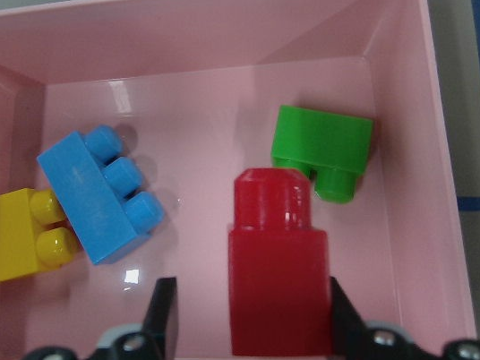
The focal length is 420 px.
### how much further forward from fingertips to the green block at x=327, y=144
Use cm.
12.7cm.

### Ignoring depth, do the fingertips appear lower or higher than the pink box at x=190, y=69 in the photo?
Lower.

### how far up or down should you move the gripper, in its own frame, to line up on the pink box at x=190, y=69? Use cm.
Up: 10.3cm.

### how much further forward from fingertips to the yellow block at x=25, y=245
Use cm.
14.3cm.

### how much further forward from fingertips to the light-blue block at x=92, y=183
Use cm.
14.6cm.

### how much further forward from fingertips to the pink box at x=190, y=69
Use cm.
19.5cm.

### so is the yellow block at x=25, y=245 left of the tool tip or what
Yep.

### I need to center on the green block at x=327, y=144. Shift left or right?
Right.

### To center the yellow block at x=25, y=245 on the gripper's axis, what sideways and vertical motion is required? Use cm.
Left: 15.2cm; down: 2.9cm.

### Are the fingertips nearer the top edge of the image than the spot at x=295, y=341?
Yep.

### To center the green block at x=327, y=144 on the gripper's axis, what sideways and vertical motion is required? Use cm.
Right: 6.3cm; up: 4.7cm.

